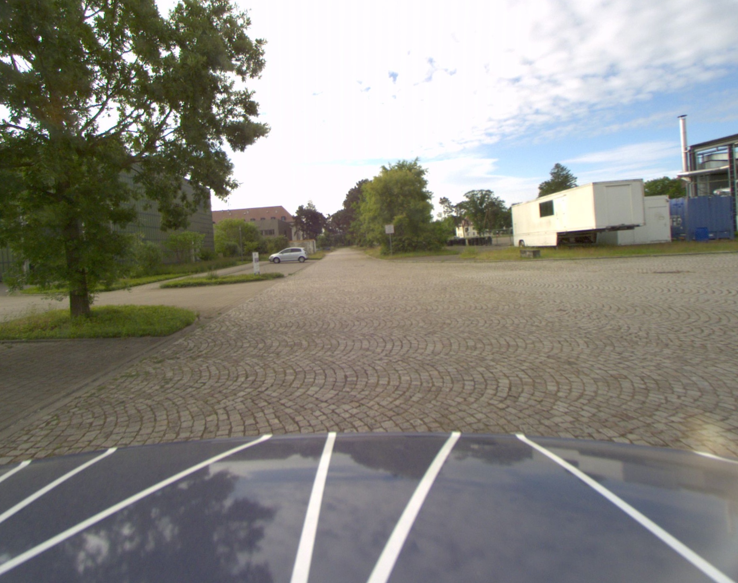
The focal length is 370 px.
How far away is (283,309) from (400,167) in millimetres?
33467

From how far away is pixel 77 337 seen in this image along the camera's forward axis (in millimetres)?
6782

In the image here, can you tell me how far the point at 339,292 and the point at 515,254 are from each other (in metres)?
16.3

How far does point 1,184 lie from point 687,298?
12.8 m

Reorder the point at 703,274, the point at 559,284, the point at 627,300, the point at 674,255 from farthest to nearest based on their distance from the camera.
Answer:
the point at 674,255 > the point at 703,274 > the point at 559,284 > the point at 627,300

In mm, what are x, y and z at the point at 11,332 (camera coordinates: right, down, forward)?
(-7882, 922, 7440)

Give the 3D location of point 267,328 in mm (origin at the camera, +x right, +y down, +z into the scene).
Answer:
(-2122, 758, 7520)

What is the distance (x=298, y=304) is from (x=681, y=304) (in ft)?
27.9

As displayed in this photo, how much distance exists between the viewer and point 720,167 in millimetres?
27820

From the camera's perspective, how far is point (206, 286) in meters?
15.7

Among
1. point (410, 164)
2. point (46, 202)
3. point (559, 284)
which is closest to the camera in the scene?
point (46, 202)

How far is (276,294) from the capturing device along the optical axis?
1282cm

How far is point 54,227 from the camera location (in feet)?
21.9

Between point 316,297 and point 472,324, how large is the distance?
5687 mm

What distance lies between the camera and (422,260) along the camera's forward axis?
88.7 ft

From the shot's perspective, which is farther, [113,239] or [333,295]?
[333,295]

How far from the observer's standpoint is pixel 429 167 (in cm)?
4024

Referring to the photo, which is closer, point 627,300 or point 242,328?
point 242,328

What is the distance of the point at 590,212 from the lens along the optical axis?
2044 centimetres

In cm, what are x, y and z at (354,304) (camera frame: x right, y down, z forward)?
(-44, 32, 1000)

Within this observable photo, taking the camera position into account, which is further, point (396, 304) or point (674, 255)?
point (674, 255)

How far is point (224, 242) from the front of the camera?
55459 mm

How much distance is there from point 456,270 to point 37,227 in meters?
16.2
